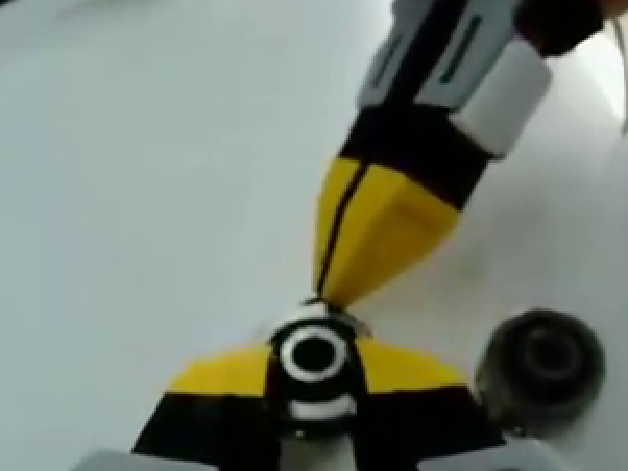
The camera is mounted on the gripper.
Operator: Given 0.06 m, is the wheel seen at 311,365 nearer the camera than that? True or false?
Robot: false
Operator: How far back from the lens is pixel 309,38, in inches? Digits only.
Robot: 14.8
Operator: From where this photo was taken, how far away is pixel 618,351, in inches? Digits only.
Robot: 5.3
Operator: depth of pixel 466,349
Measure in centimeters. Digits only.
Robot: 14.9
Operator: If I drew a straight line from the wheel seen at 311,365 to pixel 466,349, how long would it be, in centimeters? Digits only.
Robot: 5.7
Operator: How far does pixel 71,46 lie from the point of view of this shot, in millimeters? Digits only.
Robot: 437
